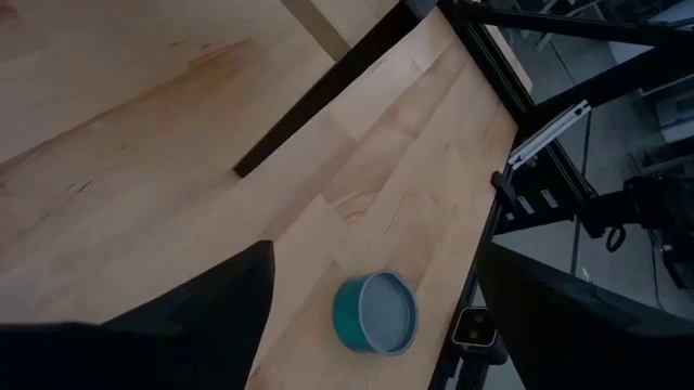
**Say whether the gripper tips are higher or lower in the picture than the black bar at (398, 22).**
lower

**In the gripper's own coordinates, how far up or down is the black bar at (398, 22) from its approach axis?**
73 millimetres up

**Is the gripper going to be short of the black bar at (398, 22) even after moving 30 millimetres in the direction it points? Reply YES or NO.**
YES

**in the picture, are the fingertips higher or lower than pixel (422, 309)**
higher

